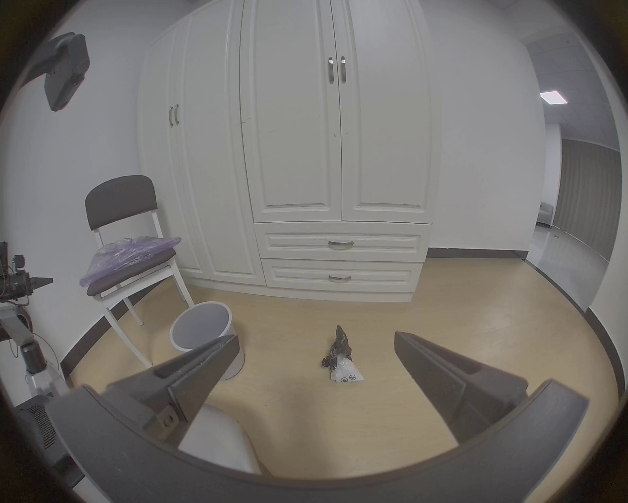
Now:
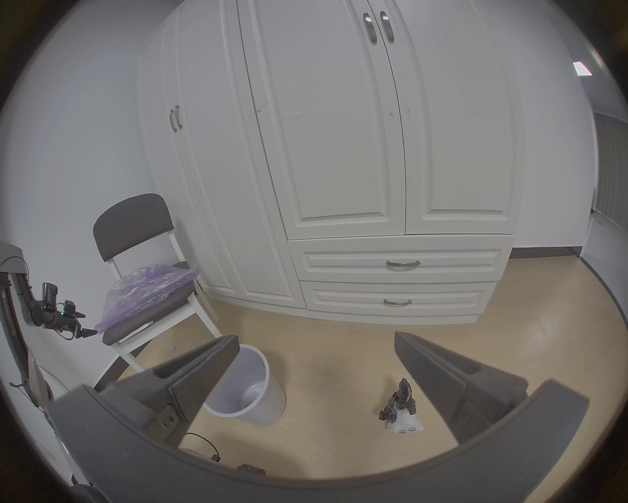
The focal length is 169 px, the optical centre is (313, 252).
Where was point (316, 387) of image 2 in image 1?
[271, 347]
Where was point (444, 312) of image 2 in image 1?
[380, 289]
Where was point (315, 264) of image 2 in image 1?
[274, 243]
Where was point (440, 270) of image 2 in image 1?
[370, 250]
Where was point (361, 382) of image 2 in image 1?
[309, 342]
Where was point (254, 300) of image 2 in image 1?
[220, 280]
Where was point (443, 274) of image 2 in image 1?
[374, 254]
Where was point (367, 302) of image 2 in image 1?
[316, 278]
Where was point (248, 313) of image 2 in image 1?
[214, 293]
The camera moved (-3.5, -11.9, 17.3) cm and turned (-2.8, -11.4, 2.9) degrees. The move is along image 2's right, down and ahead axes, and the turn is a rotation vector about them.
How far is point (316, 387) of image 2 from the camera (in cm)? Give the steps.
Same point in image 1: (271, 347)
Lens distortion: too large to triangulate
Depth ≈ 51.9 cm
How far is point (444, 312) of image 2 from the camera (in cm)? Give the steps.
Same point in image 1: (380, 289)
Lens distortion: too large to triangulate
Depth ≈ 56.6 cm
